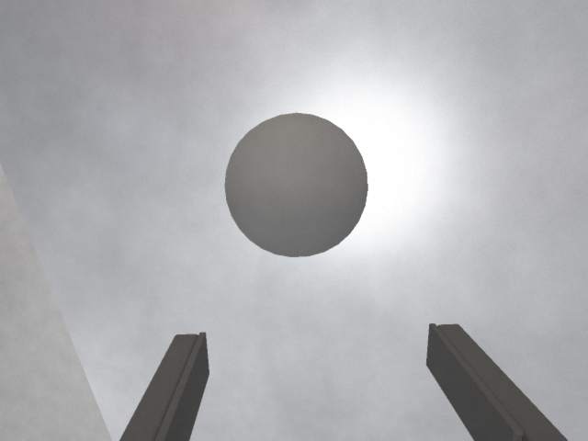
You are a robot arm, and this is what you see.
<question>Next: the ball at (x=296, y=185) or the spot at (x=545, y=99), which is closer to the camera?
[1] the ball at (x=296, y=185)
[2] the spot at (x=545, y=99)</question>
<answer>1</answer>
<question>Report the depth value at the spot at (x=357, y=335).
[1] 205 millimeters
[2] 103 millimeters</question>
<answer>1</answer>
<question>I want to know how far the spot at (x=572, y=200) is from the camera.
[1] 37 millimeters
[2] 375 millimeters
[3] 80 millimeters
[4] 173 millimeters</question>
<answer>4</answer>
<question>What's the depth to the spot at (x=191, y=132)?
[1] 95 millimeters
[2] 989 millimeters
[3] 453 millimeters
[4] 207 millimeters</question>
<answer>4</answer>
